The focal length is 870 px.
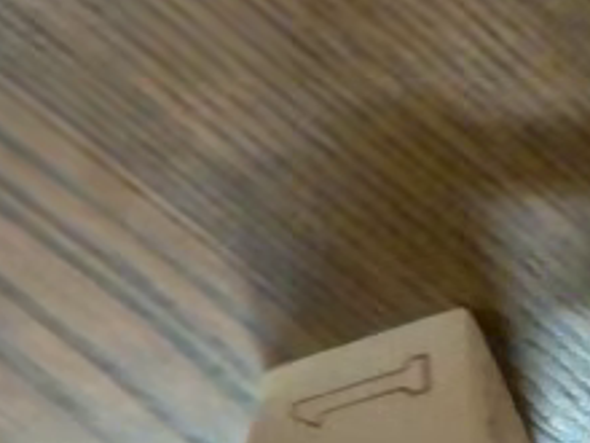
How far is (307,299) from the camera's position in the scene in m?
0.115

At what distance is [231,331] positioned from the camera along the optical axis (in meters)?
0.119

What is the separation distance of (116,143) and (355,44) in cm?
3.2

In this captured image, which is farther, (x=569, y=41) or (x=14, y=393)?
(x=14, y=393)

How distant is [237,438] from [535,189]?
0.184ft

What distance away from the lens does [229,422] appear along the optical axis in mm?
126

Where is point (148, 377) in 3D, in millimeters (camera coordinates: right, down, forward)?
(-21, 22, 124)

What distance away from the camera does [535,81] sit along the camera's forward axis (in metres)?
0.099

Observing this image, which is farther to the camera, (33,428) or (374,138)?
(33,428)

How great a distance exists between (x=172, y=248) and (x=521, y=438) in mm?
51

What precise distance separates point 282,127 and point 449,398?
0.122ft

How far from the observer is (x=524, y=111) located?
10.1 centimetres

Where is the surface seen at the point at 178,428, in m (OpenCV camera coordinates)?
(-0.017, 0.030, 0.128)

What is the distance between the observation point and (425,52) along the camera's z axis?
0.325 feet

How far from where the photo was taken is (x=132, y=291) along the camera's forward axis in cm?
11.8

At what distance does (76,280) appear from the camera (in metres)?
0.118

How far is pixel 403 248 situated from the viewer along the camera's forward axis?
11.0cm

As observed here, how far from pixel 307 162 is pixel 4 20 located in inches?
1.58

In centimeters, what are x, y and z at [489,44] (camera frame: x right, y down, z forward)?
(2.2, -2.0, 9.8)

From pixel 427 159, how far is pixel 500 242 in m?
0.014
